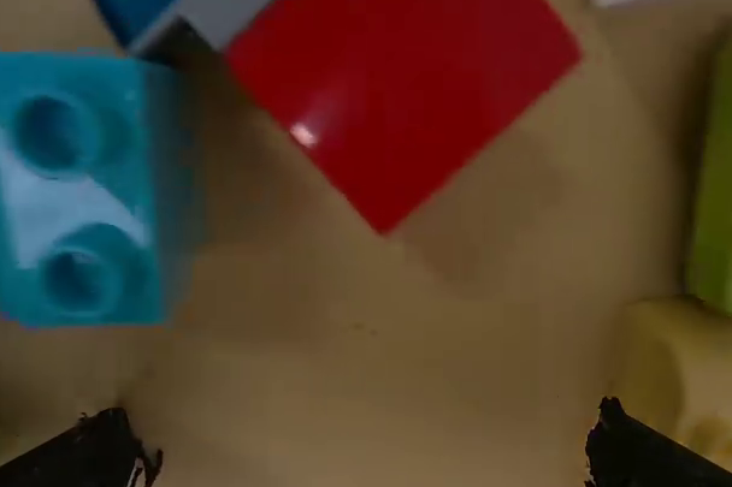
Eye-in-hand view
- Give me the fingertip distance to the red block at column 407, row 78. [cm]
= 6.9
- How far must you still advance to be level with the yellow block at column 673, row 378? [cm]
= 0.7
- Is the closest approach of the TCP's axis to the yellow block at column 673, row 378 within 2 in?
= no
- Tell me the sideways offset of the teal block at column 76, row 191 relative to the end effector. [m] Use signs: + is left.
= +0.034
